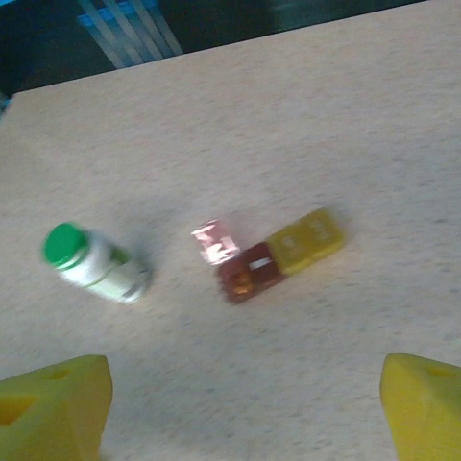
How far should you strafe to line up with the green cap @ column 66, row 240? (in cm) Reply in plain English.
The side offset from the fingertips to the green cap @ column 66, row 240 works out to 15 cm to the left.
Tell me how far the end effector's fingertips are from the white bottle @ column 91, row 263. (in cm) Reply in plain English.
The white bottle @ column 91, row 263 lies roughly 27 cm from the fingertips.
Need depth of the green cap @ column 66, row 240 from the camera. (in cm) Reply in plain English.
The green cap @ column 66, row 240 has a depth from the camera of 32 cm.
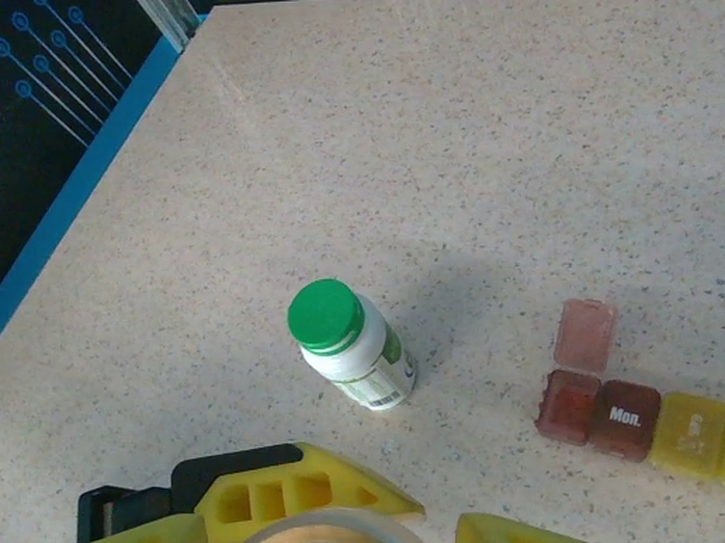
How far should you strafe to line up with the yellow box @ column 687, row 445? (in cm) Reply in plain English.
The side offset from the fingertips to the yellow box @ column 687, row 445 works out to 18 cm to the right.
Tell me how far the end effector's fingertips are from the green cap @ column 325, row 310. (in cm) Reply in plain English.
The green cap @ column 325, row 310 lies roughly 20 cm from the fingertips.
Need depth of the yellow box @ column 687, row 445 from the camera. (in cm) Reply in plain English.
The yellow box @ column 687, row 445 has a depth from the camera of 27 cm.
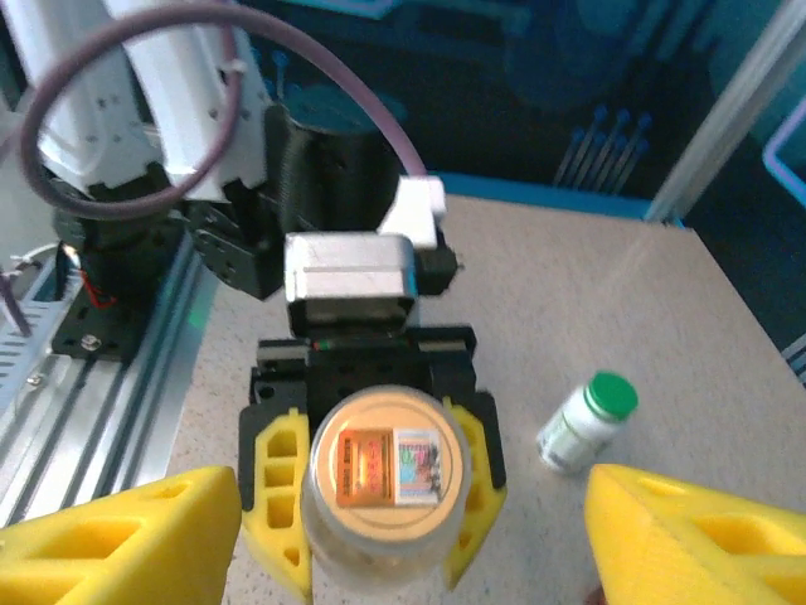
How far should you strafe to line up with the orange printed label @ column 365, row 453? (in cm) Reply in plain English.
The side offset from the fingertips to the orange printed label @ column 365, row 453 works out to 1 cm to the left.
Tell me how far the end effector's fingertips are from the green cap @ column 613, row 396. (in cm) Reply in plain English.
The green cap @ column 613, row 396 lies roughly 34 cm from the fingertips.
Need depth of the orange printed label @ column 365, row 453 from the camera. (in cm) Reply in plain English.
The orange printed label @ column 365, row 453 has a depth from the camera of 12 cm.
